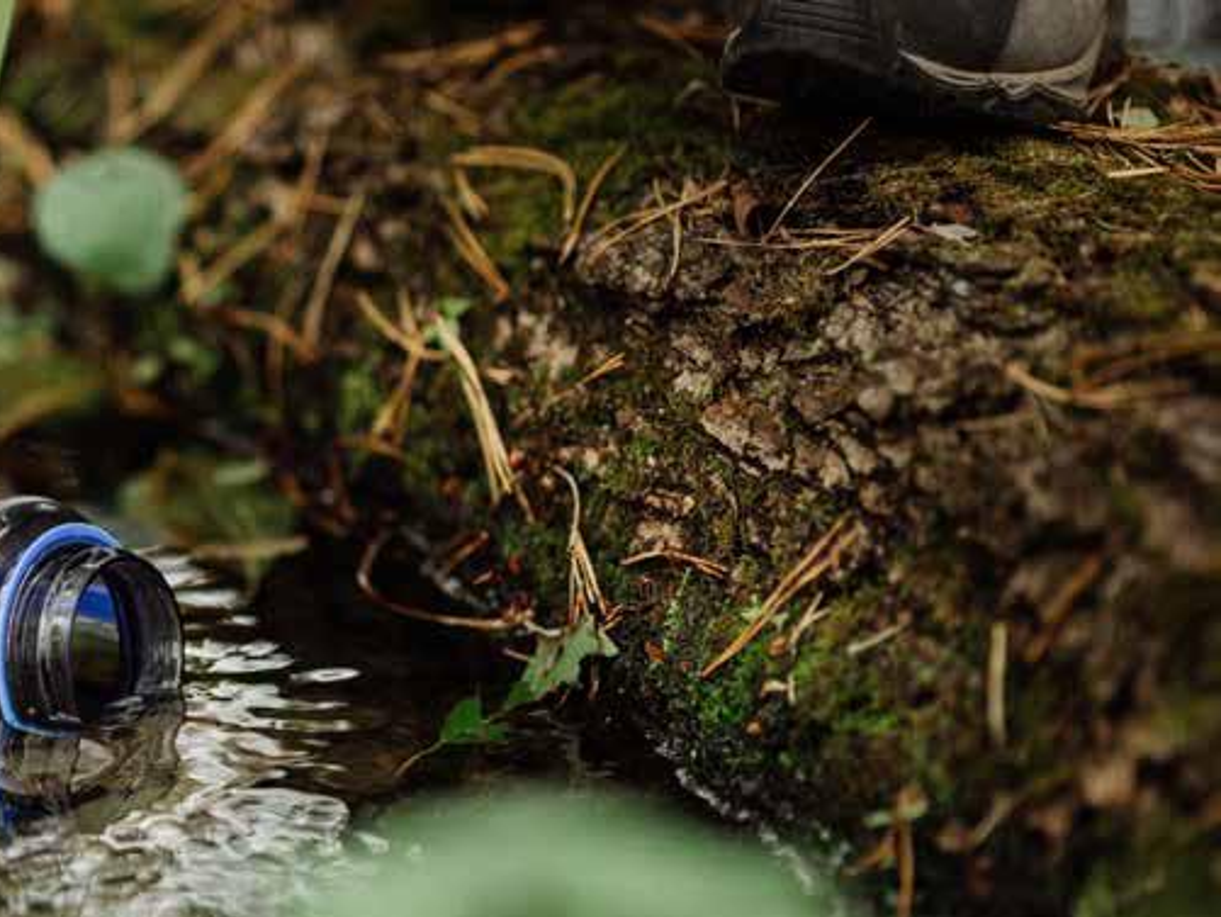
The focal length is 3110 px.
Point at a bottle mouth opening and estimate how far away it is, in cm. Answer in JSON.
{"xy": [81, 633], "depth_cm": 101.6}
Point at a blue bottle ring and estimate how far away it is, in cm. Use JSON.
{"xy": [10, 606], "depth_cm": 93.3}
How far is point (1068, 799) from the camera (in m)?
0.81
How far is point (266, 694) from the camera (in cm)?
100.8
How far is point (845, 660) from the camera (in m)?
0.89
